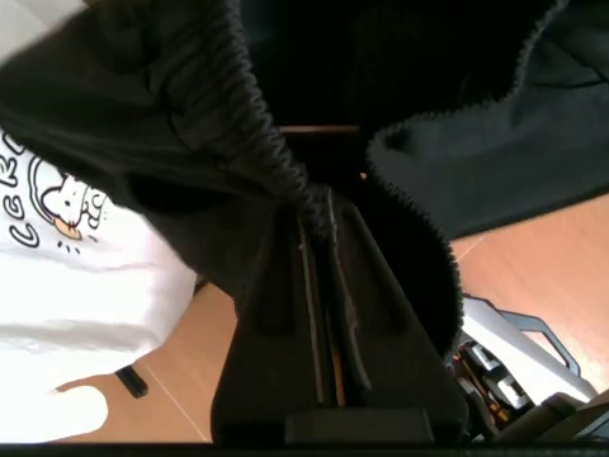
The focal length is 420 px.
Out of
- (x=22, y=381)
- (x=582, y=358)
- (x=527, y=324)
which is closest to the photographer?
(x=22, y=381)

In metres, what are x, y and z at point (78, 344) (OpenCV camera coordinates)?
(-0.251, 0.129, 0.443)

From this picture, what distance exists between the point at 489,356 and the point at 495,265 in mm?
345

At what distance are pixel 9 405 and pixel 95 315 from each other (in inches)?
6.75

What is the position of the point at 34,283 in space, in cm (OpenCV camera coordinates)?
(-28.2, 5.8, 41.6)

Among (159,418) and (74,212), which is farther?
(159,418)

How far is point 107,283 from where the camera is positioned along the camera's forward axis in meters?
0.56

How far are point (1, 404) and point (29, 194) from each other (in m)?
0.22

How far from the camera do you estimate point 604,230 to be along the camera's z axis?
48.85 inches

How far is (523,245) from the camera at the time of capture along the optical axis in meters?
1.24

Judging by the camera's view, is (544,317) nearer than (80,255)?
No

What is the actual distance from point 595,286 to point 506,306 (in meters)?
0.26

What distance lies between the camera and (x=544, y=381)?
0.91 m

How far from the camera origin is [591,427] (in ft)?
1.16

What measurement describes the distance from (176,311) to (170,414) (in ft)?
1.90

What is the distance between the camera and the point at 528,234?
1245mm

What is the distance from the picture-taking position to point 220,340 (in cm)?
122.2

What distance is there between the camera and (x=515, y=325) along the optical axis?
94.7cm

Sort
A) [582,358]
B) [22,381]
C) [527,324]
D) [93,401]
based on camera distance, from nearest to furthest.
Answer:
1. [22,381]
2. [93,401]
3. [527,324]
4. [582,358]

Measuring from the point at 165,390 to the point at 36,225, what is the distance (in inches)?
35.93

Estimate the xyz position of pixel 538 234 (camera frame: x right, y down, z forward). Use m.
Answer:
(0.686, 0.017, 1.246)

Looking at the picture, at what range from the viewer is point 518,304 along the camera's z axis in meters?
1.22

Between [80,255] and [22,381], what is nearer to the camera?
[22,381]
